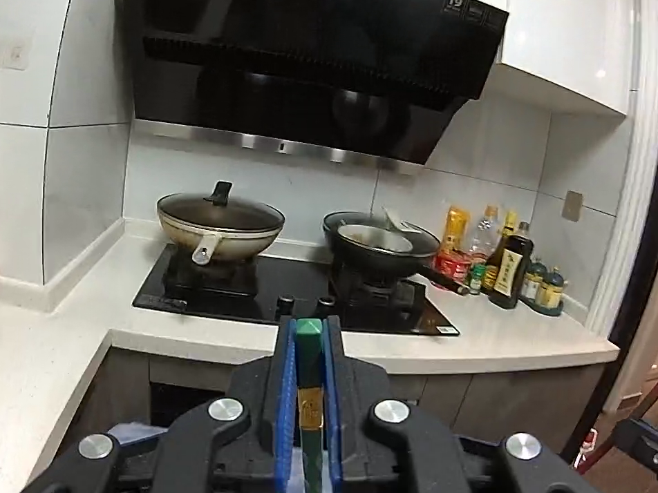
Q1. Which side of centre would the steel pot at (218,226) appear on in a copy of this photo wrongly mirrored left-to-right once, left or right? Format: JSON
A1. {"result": "right"}

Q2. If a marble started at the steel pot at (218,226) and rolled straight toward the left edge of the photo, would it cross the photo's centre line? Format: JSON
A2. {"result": "no"}

